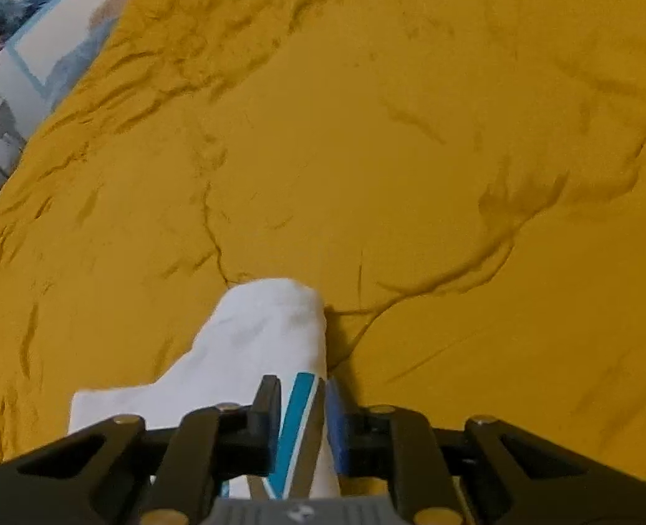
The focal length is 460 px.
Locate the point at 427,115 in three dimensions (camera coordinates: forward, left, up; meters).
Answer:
(0.401, -0.095, 0.133)

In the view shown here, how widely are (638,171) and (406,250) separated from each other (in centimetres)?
17.1

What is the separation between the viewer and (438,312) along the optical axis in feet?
0.898

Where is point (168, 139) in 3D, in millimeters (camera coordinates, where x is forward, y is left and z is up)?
(739, 257, 209)

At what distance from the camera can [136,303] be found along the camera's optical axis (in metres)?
0.450

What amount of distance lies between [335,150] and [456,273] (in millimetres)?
206

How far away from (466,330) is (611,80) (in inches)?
10.04

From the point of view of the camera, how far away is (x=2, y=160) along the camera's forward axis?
171.0 centimetres

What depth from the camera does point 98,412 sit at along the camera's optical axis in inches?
14.10

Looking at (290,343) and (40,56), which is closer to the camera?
(290,343)

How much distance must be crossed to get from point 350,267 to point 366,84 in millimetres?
262

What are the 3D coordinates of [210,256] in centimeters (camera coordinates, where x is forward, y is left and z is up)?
(43.5, 10.6, 0.6)

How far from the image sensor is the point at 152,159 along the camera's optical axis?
0.715m

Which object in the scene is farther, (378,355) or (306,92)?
(306,92)

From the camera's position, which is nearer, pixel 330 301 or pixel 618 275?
pixel 618 275

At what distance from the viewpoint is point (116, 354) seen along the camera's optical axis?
0.409m

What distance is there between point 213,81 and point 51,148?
553 millimetres

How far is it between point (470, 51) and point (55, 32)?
73.63 inches

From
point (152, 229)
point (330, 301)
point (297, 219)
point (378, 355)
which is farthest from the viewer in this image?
point (152, 229)

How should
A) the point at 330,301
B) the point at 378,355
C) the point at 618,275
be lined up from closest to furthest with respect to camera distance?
the point at 618,275 < the point at 378,355 < the point at 330,301

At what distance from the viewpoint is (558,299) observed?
0.234 metres

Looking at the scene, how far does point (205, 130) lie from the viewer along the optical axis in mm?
651

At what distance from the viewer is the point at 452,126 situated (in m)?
0.374
